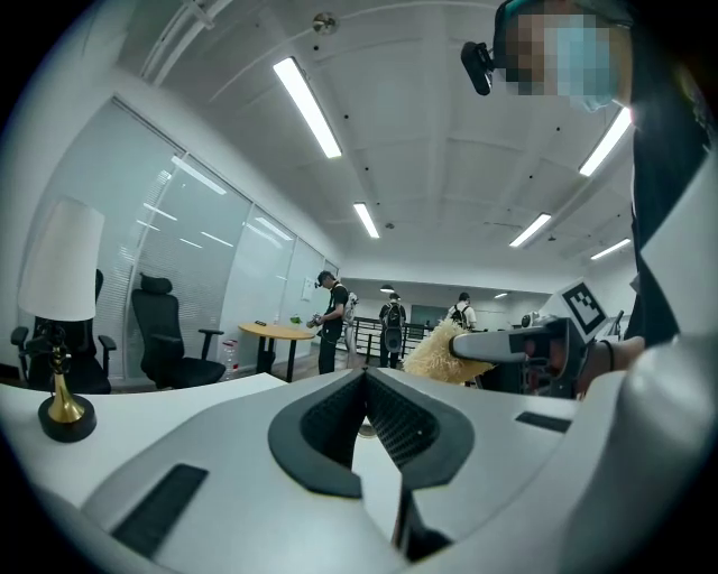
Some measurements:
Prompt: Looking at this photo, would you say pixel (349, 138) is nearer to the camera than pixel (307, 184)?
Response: Yes.

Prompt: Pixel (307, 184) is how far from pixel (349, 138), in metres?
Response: Approximately 1.30 m.

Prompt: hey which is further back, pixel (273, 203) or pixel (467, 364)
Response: Pixel (273, 203).

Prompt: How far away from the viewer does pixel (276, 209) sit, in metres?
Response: Approximately 2.45 m.

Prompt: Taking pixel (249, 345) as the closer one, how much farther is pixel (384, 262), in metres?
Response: Approximately 2.69 m.

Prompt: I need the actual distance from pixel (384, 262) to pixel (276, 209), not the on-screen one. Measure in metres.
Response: Approximately 3.15 m.

